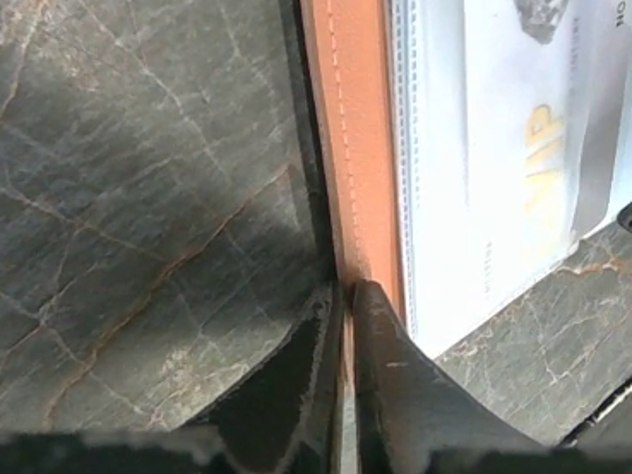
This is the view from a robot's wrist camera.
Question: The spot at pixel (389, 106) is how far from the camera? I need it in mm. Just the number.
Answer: 132

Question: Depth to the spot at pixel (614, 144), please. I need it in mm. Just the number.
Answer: 182

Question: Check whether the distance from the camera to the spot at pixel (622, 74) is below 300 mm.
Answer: Yes.

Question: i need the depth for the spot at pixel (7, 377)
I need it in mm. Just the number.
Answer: 115

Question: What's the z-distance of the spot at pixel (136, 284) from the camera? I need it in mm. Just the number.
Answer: 122

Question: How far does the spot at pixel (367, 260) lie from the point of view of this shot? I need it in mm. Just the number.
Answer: 146

